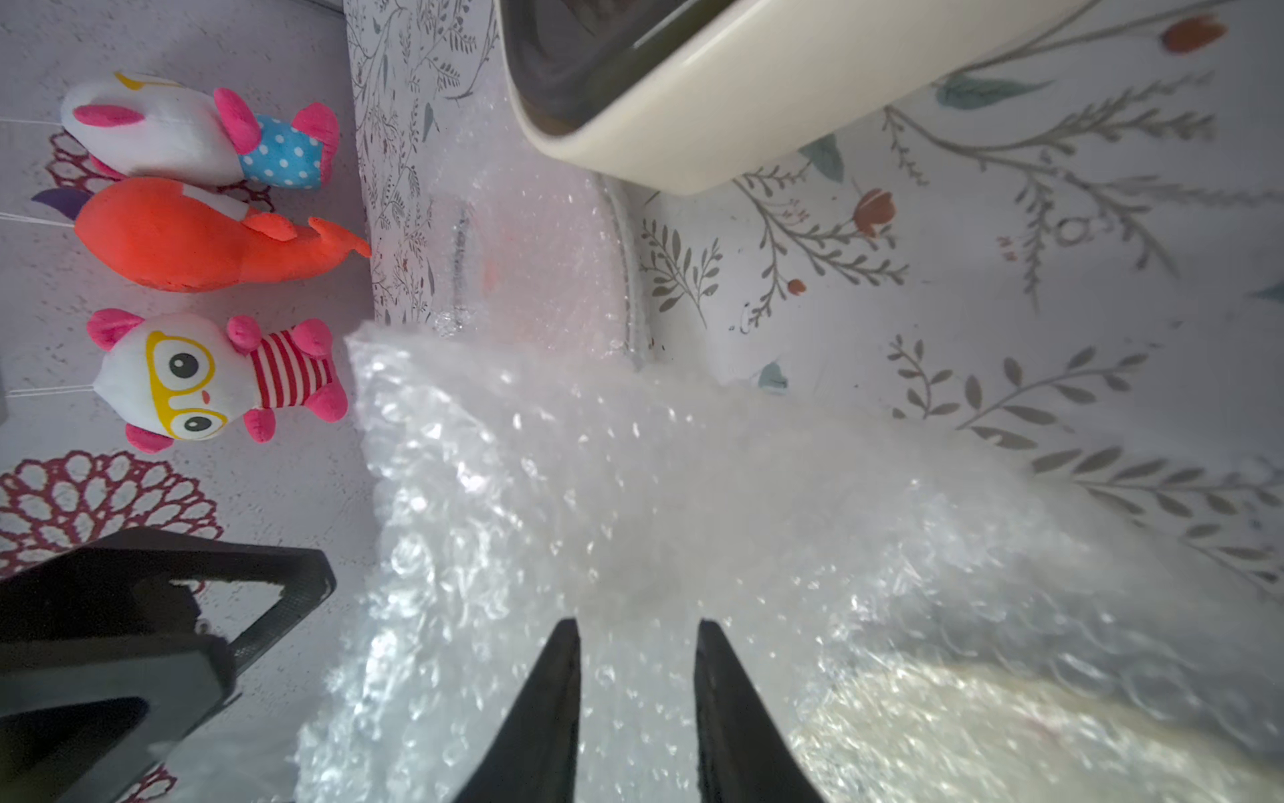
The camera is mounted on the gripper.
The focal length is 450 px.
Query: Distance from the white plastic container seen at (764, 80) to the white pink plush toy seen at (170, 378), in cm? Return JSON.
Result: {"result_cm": 58.0}
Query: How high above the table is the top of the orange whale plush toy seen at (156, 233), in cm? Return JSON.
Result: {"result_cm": 20.5}
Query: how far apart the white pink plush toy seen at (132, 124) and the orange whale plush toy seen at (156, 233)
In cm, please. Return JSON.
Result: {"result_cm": 8.3}
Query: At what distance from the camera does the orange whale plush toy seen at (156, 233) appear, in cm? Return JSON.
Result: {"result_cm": 41.3}
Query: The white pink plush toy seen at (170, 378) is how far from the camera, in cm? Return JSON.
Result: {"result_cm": 42.9}
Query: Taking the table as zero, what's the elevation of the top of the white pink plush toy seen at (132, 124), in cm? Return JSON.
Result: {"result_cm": 19.6}
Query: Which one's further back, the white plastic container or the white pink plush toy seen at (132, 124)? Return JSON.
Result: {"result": "white pink plush toy"}
